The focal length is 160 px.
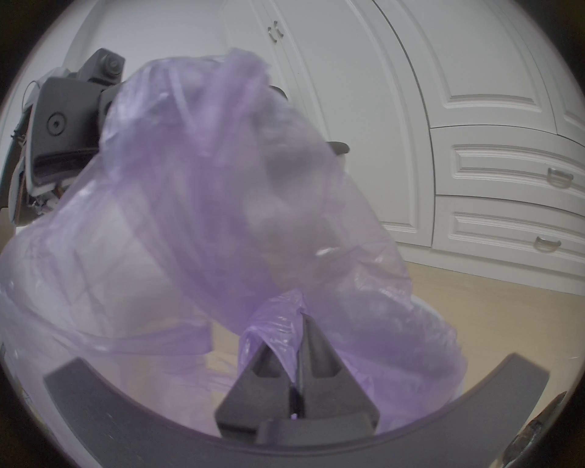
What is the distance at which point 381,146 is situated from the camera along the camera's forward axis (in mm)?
405

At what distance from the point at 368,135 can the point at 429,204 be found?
280mm

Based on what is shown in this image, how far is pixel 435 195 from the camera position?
0.348m

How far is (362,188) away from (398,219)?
16.4 centimetres

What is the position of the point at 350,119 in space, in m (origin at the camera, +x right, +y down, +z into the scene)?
(0.191, -0.372, 0.427)

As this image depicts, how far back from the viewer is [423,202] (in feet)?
1.260

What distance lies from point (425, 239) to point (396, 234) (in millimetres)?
102

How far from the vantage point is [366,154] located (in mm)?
453

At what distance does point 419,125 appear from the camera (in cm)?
29.4

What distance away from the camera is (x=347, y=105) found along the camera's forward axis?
15.99 inches

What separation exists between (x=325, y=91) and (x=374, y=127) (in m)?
0.222

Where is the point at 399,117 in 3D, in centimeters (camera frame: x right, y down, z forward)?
(29.7, -32.2, 32.0)

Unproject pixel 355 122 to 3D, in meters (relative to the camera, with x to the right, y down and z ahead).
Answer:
(0.204, -0.358, 0.421)

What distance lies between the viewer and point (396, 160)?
391 millimetres

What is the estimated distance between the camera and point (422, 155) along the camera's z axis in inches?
12.90

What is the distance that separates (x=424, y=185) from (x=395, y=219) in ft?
0.507

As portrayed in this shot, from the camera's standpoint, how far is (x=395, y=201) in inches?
17.87
